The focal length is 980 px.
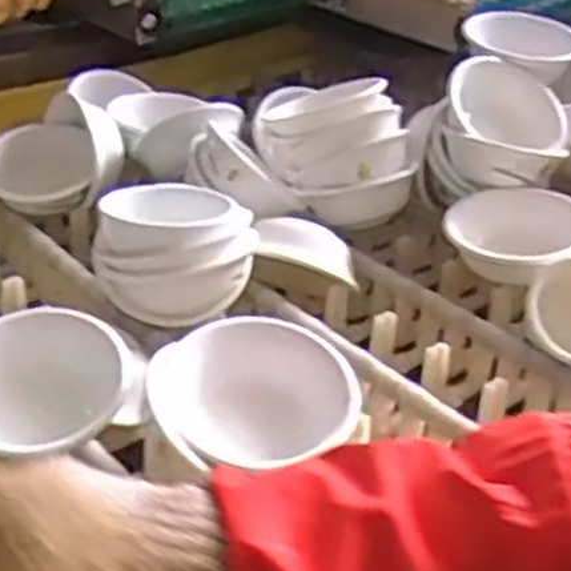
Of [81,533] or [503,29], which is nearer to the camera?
[81,533]

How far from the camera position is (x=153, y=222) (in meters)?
0.676

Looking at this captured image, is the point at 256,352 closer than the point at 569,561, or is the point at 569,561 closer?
the point at 569,561

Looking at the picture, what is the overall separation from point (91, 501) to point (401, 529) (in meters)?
0.111

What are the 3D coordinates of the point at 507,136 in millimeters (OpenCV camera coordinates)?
(211, -141, 930)

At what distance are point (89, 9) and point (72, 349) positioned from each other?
0.539 meters

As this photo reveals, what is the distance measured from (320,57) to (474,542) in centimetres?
91.6

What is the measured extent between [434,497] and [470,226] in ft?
1.580

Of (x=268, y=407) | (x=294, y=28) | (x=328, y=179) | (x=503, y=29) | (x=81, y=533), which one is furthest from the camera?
(x=294, y=28)

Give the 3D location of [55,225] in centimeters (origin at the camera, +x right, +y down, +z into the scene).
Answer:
(-22.2, -5.8, 93.5)

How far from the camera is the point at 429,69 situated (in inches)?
45.03

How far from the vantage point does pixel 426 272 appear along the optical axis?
2.952 feet

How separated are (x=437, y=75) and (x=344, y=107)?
0.359 meters

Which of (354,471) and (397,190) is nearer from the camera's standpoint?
(354,471)

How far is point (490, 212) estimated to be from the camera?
32.21 inches

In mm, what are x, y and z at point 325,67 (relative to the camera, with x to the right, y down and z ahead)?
(49, -269, 1197)

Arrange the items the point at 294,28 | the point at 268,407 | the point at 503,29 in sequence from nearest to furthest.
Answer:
the point at 268,407 → the point at 503,29 → the point at 294,28

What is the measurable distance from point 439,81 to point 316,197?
40.0 cm

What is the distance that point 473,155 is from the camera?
82.8cm

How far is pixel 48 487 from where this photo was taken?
0.350 meters

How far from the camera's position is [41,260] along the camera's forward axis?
835 millimetres

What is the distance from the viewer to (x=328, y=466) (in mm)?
389

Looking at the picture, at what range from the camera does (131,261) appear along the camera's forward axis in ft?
2.243
